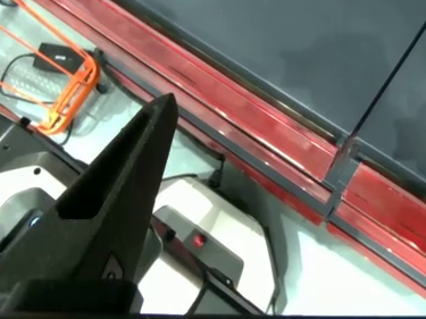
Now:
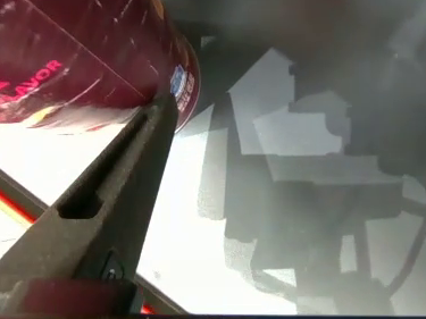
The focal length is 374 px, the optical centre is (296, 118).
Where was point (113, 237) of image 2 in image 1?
on the gripper
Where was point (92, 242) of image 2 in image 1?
on the gripper
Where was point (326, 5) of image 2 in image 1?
out of view
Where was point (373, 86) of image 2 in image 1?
out of view
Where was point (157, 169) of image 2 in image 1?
on the gripper
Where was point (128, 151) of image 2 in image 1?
on the gripper
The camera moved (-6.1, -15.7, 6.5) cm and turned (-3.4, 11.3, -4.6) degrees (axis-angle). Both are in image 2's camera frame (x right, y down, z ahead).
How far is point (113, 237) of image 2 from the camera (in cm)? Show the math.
In image 1: it moves with the camera, so can't triangulate
Depth by eye ~ 7.9 cm
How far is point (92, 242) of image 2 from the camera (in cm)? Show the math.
In image 1: it moves with the camera, so can't triangulate
Depth by eye ~ 7.0 cm
